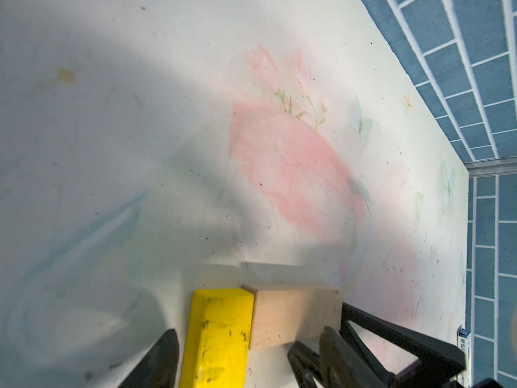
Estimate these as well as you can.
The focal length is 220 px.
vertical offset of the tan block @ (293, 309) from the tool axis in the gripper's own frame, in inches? down: 1.0
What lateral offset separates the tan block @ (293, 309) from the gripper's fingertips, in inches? right: 1.1
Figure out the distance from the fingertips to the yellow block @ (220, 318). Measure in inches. 0.7
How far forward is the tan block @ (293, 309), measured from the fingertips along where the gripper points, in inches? 1.2
